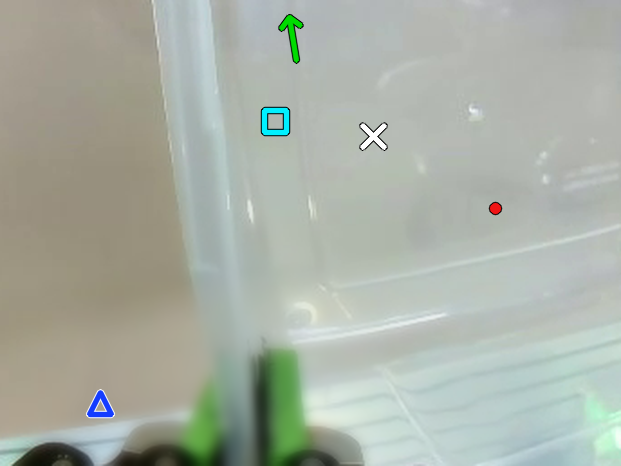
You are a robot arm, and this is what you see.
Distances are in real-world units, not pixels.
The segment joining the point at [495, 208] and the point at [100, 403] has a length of 25.8 centimetres.
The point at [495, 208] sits 32.5 centimetres from the camera.
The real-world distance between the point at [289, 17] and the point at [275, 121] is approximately 4.6 centimetres.
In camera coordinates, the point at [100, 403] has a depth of 38.0 centimetres.
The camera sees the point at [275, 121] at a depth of 28.2 centimetres.
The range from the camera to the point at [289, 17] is 26.9 centimetres.
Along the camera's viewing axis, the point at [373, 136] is 29.7 centimetres out.
